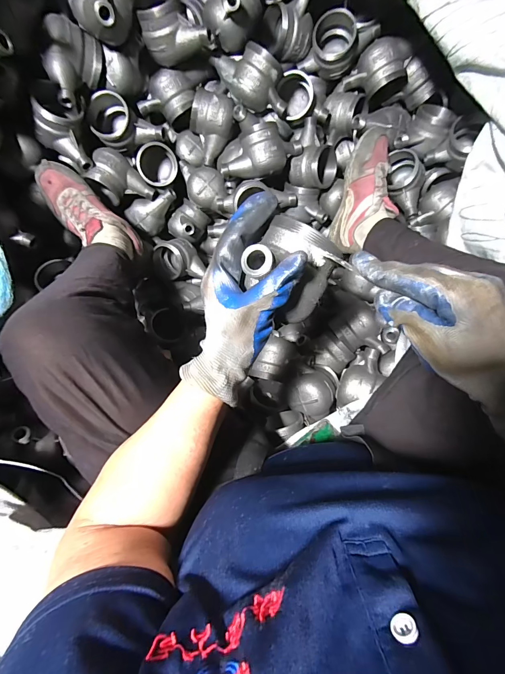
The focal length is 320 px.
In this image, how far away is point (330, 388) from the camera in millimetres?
548

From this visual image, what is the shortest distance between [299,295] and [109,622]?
24.5cm

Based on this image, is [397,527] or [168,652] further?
[397,527]

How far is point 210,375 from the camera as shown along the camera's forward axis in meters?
0.273

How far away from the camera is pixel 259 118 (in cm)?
62.2

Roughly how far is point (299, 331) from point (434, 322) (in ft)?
1.376

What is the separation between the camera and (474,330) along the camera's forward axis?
20.8 cm

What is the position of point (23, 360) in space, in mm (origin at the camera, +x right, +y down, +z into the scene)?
(-198, 20, 274)

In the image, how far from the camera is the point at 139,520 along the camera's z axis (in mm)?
262

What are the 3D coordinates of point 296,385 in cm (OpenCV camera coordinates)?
(7.6, 8.4, 54.4)

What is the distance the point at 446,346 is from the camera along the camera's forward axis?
0.219 meters

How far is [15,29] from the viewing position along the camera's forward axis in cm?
44.4

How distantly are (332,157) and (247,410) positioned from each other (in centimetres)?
54.0

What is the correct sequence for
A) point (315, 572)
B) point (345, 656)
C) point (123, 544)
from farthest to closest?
1. point (123, 544)
2. point (315, 572)
3. point (345, 656)

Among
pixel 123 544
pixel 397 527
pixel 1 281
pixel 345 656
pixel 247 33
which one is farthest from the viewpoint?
pixel 247 33

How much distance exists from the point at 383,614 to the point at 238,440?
0.840ft

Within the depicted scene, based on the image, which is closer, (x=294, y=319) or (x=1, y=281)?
(x=294, y=319)

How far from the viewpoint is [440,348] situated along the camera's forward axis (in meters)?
0.223

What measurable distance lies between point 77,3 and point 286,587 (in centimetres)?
72.5

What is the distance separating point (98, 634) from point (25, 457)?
41.3 cm

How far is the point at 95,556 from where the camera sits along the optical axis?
0.221m

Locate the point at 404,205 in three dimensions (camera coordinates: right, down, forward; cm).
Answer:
(31.9, -27.6, 66.3)
